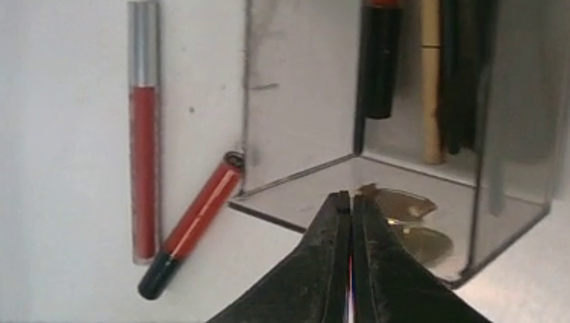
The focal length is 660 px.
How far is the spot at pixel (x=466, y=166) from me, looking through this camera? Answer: The camera is 0.222 meters from the spot at pixel (x=466, y=166).
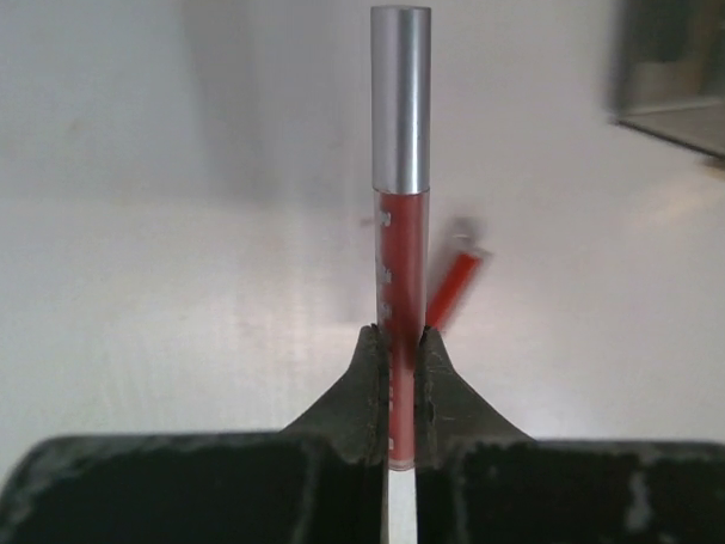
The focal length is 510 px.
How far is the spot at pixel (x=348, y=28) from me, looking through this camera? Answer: The camera is 0.152 meters from the spot at pixel (x=348, y=28).
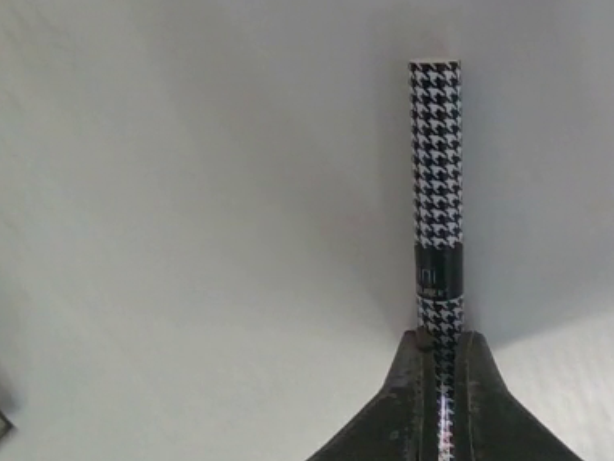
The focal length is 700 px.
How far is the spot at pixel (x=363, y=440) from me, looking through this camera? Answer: The camera is 0.089 meters from the spot at pixel (x=363, y=440).
